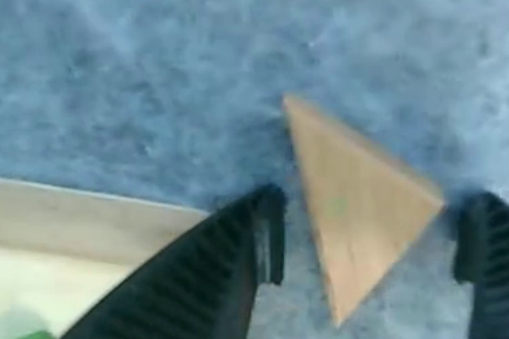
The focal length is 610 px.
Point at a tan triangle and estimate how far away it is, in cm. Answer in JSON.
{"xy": [369, 203], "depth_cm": 10.9}
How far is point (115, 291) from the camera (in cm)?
9.1
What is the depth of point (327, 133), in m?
0.11
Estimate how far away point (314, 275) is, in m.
0.12
